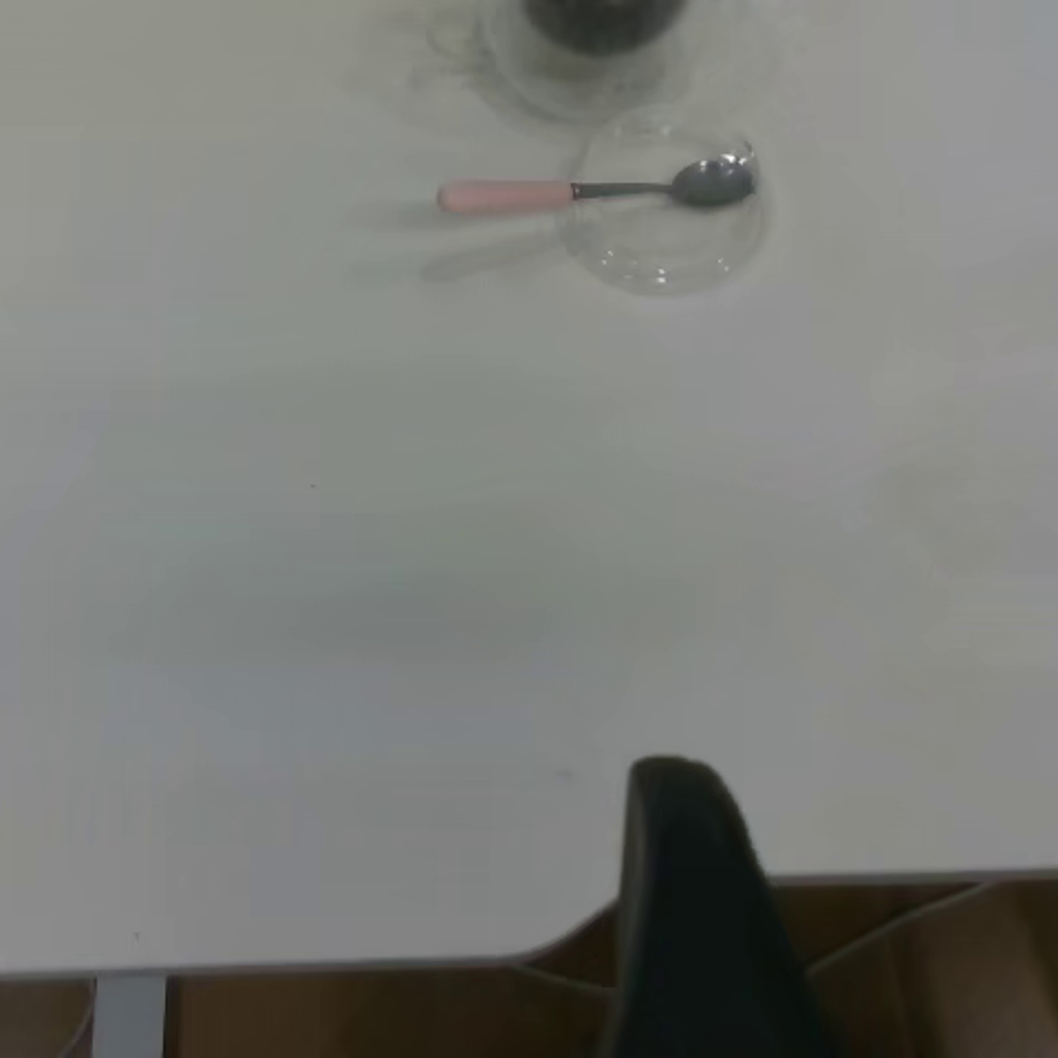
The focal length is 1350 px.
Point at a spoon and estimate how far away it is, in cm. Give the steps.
Location: (721, 181)
Edges: (447, 209), (754, 177)
Span in pixels = √((754 − 447)² + (209 − 177)²) = 309 px
Actual span ≈ 12.9 cm
Distance = focal length × actual span ÷ span in pixels = 1350 × 12.9 ÷ 309 = 56.4 cm
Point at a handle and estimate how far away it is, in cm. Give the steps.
Location: (474, 197)
Edges: (437, 197), (574, 197)
Span in pixels = 574 − 437 = 137 px
Actual span ≈ 5.7 cm
Distance = focal length × actual span ÷ span in pixels = 1350 × 5.7 ÷ 137 = 56.2 cm
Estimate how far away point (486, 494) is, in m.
0.508
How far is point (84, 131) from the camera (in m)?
0.584
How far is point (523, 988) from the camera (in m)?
1.063
